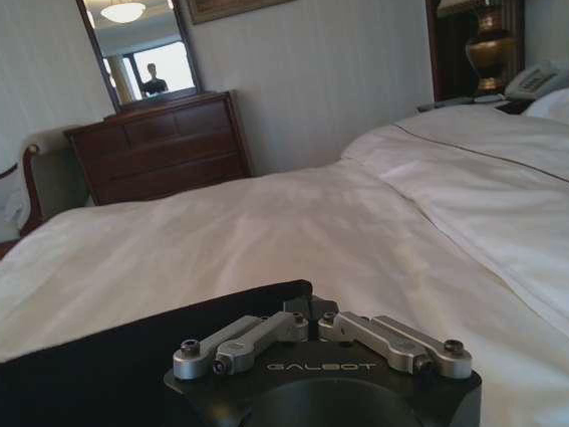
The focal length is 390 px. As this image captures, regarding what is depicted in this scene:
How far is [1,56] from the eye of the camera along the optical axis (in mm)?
2937

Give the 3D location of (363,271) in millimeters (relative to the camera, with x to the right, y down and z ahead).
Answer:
(116, 86, 575)

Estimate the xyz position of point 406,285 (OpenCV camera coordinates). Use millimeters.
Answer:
(165, 97, 526)

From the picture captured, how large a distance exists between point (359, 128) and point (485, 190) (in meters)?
2.715

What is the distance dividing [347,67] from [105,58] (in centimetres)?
183.7

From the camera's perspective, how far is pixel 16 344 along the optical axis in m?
0.593

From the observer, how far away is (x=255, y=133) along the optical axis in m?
3.214

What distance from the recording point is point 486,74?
74.62 inches

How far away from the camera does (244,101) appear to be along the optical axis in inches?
123.28

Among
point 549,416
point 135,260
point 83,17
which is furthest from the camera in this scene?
point 83,17

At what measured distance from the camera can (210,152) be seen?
9.047 ft

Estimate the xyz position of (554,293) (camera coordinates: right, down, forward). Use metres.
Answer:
(0.277, 0.083, 0.397)

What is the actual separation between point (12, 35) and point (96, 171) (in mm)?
1230

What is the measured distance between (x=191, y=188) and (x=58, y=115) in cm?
128.5

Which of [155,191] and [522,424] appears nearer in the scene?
[522,424]

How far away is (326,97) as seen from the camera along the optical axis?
10.325 ft

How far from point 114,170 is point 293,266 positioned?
8.141 ft

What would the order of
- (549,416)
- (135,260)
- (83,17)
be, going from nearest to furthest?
(549,416)
(135,260)
(83,17)

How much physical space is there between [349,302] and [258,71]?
284.4cm

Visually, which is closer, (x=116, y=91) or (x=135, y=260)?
(x=135, y=260)

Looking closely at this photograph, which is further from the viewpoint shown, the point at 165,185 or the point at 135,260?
the point at 165,185

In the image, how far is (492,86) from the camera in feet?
6.150

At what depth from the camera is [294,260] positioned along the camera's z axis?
642mm
